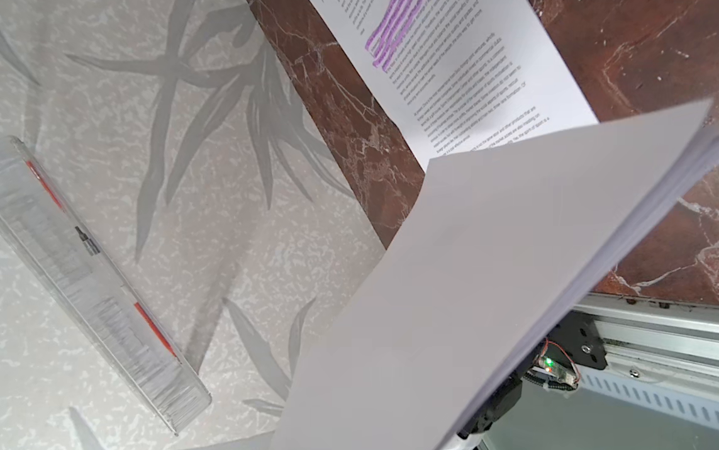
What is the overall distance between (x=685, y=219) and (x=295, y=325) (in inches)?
22.56

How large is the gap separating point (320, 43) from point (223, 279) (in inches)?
13.82

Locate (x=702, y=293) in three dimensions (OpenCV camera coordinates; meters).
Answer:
(0.275, 0.051, 0.312)

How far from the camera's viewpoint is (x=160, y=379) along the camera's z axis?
54.1 centimetres

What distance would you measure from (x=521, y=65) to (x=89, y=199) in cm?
55.4

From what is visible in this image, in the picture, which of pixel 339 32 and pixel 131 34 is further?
pixel 131 34

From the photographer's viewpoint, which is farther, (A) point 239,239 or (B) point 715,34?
(A) point 239,239

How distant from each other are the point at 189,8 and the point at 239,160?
205 mm

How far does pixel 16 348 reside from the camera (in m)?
0.557

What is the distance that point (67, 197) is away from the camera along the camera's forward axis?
590mm

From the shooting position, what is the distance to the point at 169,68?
0.648 metres

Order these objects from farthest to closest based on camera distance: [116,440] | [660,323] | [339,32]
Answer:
[116,440] → [339,32] → [660,323]

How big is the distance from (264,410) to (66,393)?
26.6cm

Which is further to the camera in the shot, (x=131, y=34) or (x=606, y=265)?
(x=131, y=34)

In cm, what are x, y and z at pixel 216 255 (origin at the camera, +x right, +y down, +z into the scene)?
(-21.4, 4.7, 66.7)

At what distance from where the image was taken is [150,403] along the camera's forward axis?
56.7 centimetres

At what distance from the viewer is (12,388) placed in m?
0.554

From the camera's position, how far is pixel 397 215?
2.053 ft

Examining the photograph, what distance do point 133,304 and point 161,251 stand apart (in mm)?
131

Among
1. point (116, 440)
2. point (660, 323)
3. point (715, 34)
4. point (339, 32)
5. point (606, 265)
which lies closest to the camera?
point (606, 265)

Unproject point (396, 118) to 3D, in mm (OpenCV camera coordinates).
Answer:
(45, -113, 500)

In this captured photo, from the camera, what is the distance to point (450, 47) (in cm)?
38.8

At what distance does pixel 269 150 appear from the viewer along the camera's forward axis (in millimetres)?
707
